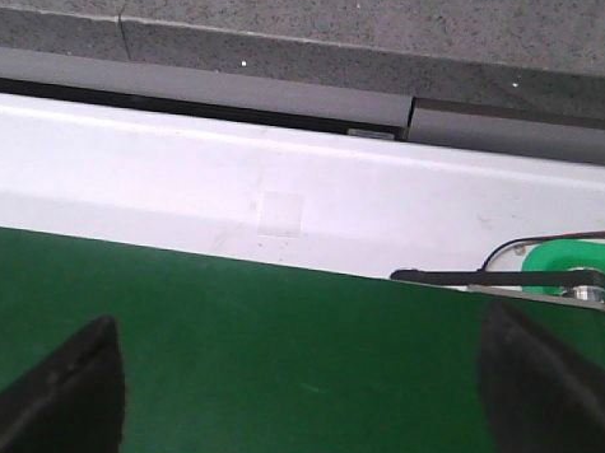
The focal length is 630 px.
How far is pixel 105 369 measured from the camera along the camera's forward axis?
0.338 feet

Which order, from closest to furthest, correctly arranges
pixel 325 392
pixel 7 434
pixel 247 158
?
pixel 7 434, pixel 325 392, pixel 247 158

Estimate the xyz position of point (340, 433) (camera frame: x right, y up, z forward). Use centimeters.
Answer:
(1.8, -9.6, 30.2)

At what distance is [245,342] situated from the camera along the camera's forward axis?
32.6 centimetres

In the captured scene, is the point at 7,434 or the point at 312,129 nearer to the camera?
the point at 7,434

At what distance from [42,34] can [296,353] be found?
0.31m

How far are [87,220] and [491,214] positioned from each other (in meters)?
0.29

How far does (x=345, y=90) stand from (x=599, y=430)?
424mm

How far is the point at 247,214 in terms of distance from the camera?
458 mm

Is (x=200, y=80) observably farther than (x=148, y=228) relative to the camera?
Yes

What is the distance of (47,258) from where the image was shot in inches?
13.76

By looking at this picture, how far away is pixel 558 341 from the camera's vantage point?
0.316 ft

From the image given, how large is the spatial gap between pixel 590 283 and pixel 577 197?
0.14 metres

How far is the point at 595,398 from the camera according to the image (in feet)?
0.27

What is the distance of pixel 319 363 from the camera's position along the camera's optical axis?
0.32 meters

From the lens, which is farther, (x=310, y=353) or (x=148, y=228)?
(x=148, y=228)

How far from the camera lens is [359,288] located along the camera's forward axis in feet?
1.14

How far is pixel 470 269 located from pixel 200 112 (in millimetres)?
252

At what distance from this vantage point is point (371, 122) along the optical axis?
509 millimetres

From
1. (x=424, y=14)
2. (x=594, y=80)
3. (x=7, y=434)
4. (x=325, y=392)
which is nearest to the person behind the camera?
(x=7, y=434)

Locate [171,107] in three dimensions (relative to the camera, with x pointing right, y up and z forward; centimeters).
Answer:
(-11.1, 10.0, 52.2)

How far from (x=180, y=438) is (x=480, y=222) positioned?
0.877 ft

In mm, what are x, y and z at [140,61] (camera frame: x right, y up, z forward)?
(-122, 124, 465)
